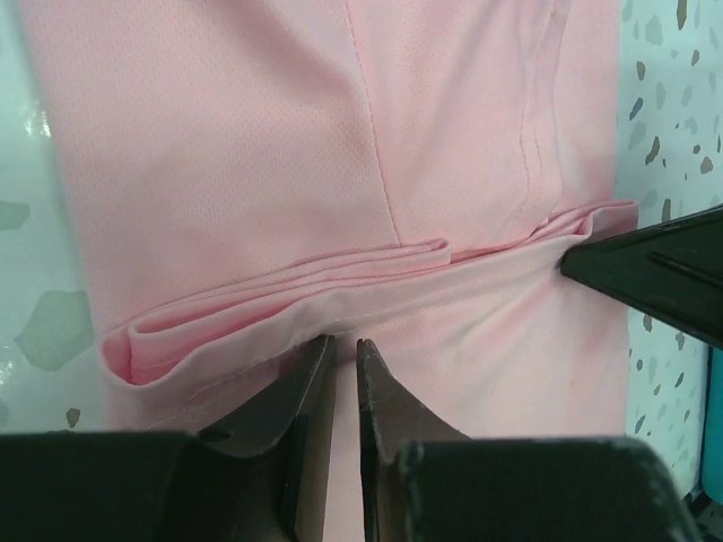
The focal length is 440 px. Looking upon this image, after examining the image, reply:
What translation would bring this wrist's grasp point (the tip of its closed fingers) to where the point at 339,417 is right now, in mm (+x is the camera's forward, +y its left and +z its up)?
(6, 2, -26)

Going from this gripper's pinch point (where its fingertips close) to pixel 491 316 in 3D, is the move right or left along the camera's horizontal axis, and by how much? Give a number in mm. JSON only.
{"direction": "right", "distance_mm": 62}

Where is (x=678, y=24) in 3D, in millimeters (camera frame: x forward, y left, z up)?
(252, -179, 145)

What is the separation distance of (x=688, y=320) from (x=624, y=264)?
33 mm

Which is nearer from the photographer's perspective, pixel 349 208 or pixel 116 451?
pixel 116 451

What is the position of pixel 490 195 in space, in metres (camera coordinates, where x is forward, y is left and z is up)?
(0.177, -0.049, 0.032)

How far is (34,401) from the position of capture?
0.109 metres

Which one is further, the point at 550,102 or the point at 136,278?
the point at 550,102

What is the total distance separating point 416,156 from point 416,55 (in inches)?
1.33

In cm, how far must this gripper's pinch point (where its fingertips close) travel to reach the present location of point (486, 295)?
7.1

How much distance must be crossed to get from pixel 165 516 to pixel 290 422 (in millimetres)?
47

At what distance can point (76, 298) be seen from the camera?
0.111 m

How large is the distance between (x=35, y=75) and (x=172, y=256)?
0.050 meters

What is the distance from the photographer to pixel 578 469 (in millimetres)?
32

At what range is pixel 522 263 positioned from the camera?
0.631 ft

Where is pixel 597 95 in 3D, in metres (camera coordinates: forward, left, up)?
(0.218, -0.114, 0.090)

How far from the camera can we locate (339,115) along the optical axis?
0.135 meters

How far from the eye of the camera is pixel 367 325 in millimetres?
154

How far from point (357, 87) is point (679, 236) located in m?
0.147

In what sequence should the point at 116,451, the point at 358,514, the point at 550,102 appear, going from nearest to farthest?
the point at 116,451 → the point at 358,514 → the point at 550,102

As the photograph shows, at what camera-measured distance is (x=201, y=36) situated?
0.113 meters

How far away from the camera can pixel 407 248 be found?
157mm

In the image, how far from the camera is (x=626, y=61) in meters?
0.230

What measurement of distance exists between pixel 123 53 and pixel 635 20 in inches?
9.74

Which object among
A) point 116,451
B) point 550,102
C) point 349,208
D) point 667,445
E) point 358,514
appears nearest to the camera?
point 116,451

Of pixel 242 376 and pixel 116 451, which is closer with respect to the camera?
pixel 116 451

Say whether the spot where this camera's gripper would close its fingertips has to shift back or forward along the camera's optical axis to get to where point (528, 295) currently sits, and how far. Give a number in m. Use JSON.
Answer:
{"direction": "forward", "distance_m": 0.056}
